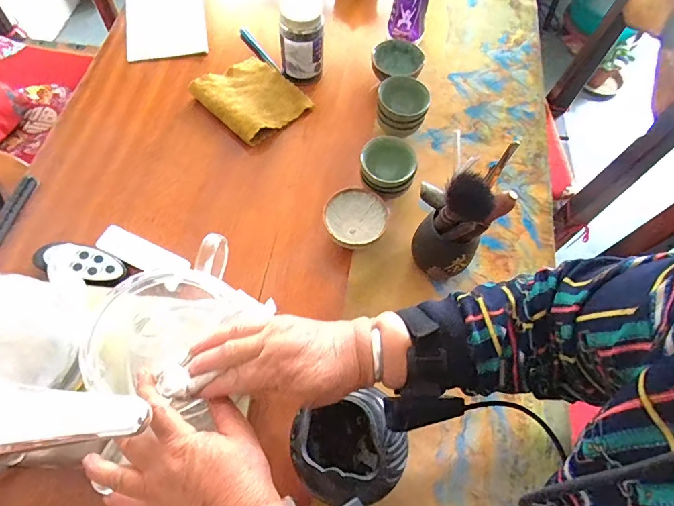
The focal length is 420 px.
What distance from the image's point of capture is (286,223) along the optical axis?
0.634 m

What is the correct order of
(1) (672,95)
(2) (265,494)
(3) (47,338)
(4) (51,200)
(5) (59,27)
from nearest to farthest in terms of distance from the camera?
(2) (265,494) < (3) (47,338) < (4) (51,200) < (1) (672,95) < (5) (59,27)

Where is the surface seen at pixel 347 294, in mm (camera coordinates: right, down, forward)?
(14, 57, 584)

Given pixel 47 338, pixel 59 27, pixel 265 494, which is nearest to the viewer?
pixel 265 494

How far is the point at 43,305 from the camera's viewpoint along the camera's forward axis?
44.2cm

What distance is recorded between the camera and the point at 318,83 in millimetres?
756

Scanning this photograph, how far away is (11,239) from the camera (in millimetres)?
597

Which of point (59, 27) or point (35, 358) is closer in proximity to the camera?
point (35, 358)

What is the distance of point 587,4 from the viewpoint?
167.0cm

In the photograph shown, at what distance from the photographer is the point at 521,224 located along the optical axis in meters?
0.643

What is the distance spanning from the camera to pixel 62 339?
43.4 centimetres

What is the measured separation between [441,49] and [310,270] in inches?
19.61

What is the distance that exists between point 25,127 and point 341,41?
0.791 m

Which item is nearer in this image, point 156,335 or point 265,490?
point 265,490

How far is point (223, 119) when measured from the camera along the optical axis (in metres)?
0.695

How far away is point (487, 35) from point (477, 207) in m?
0.549

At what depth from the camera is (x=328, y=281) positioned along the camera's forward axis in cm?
59.5

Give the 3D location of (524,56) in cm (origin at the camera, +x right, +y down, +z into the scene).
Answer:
(35.1, -36.6, 79.4)

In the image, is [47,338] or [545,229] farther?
[545,229]

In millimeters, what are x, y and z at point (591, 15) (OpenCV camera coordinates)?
(1050, -979, 1756)

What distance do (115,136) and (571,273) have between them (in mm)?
682

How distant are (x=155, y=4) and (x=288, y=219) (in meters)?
0.531

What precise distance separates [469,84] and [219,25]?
47.6 centimetres
